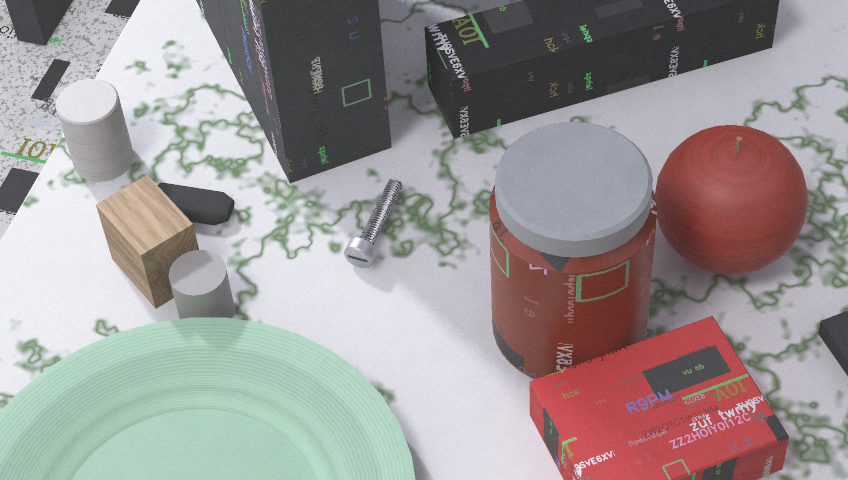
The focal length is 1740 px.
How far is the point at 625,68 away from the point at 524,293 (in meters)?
0.199

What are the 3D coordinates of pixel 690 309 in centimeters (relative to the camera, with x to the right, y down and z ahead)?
(12.7, 3.3, 82.7)

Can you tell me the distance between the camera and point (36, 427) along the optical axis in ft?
2.581

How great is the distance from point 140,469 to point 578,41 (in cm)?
30.6

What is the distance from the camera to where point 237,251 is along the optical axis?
86.2 cm

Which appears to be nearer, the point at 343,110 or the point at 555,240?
the point at 555,240

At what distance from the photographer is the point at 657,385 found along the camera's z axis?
0.767m

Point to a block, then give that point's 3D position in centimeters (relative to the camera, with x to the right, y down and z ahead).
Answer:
[146,236], at (-13.0, -0.2, 81.6)

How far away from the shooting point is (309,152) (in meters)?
0.876

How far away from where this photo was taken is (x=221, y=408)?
0.798 metres

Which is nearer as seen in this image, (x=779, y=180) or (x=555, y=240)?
(x=555, y=240)

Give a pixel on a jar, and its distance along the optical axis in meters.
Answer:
[570, 246], 0.720 meters

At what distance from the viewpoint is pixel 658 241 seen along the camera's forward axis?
0.853 meters

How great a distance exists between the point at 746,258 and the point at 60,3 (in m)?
1.657

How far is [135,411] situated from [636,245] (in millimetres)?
243

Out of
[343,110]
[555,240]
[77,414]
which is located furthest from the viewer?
[343,110]

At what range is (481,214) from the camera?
870 millimetres

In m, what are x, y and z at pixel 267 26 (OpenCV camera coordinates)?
(-0.072, -0.098, 0.802)

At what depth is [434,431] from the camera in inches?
31.12
